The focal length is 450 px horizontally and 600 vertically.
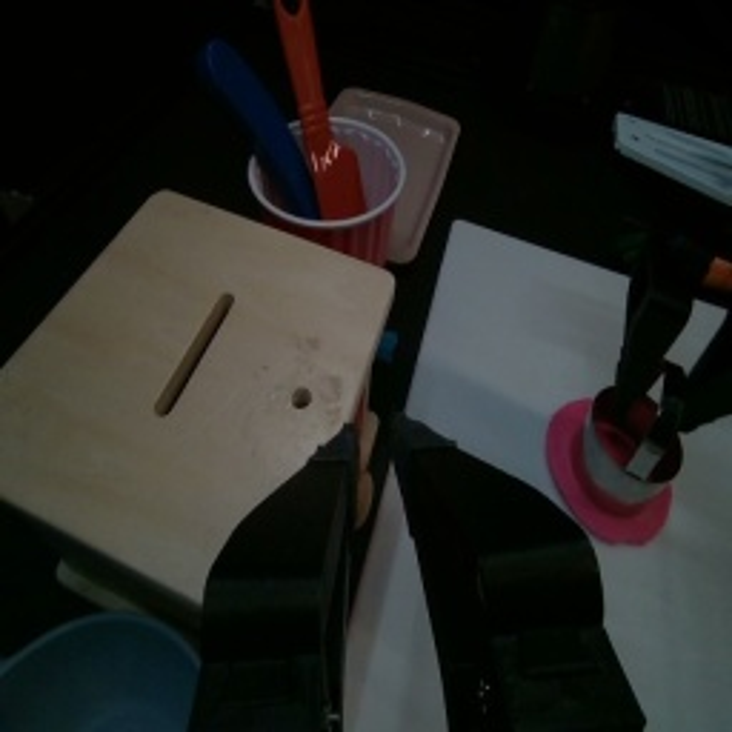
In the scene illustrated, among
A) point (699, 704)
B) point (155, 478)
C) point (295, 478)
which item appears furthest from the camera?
point (699, 704)

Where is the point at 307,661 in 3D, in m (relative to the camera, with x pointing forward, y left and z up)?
(0.070, 0.010, -0.034)

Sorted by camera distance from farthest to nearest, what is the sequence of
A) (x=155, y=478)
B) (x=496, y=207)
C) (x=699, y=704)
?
(x=496, y=207) > (x=699, y=704) > (x=155, y=478)

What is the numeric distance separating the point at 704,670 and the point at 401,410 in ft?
0.68

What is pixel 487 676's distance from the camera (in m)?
0.07

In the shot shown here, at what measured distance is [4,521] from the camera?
26.5cm

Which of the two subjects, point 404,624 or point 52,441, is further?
point 404,624

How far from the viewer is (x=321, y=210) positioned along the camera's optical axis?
300 millimetres

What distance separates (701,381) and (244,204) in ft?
1.24

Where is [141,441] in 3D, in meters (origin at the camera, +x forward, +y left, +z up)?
(0.175, 0.090, -0.021)

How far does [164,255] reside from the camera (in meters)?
0.23

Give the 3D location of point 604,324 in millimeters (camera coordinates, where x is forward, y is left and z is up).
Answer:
(372, -198, 30)

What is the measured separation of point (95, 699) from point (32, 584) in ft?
0.26

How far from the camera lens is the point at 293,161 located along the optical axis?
0.28 m

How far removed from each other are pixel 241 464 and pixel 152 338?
2.64 inches

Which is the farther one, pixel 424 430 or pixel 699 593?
pixel 699 593

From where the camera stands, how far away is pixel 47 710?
19.6 centimetres

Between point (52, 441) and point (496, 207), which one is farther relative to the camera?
point (496, 207)

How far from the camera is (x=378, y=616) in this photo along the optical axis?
250 mm

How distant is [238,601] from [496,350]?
0.31 metres

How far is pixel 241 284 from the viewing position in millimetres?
219

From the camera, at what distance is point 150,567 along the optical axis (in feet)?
0.50

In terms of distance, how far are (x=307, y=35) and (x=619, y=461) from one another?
266 mm
